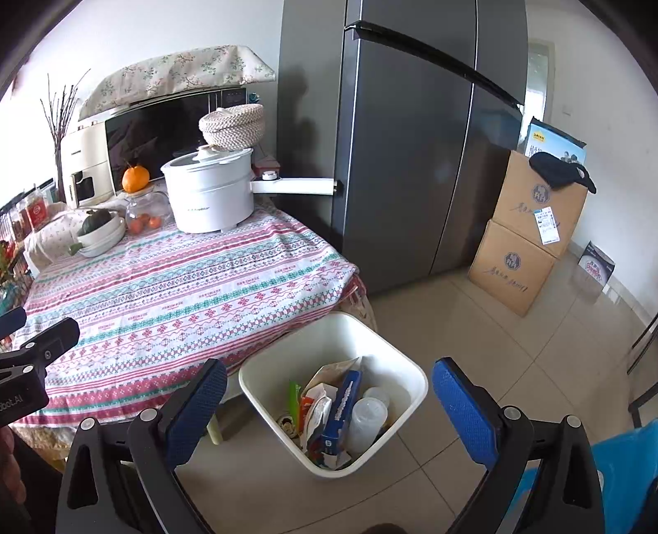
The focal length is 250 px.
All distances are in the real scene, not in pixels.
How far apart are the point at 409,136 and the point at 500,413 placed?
0.653 meters

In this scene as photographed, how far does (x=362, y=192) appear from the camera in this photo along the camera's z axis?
1.967 ft

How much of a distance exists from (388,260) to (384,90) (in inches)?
19.72

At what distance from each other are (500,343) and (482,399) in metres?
0.881

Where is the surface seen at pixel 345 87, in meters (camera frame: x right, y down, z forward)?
(0.035, -0.413, 0.477)

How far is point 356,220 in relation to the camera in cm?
64.0

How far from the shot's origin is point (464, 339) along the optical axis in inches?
29.11

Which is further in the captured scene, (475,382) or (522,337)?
(522,337)

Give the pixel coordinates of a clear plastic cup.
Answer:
[366, 421]

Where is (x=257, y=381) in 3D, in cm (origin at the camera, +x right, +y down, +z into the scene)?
(-11.4, 18.0, 36.4)

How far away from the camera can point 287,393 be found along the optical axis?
43.6 cm

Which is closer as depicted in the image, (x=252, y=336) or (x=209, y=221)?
(x=252, y=336)

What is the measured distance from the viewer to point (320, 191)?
58.5 cm

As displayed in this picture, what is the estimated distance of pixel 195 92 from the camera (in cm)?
52.6

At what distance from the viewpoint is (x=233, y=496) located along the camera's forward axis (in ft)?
1.105

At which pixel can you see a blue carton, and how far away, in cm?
(341, 411), 33.2 cm

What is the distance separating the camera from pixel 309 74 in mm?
600

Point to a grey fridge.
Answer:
[416, 135]

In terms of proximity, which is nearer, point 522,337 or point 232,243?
point 232,243

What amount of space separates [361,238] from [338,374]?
0.385m

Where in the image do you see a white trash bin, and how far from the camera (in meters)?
[405,376], 0.372 meters
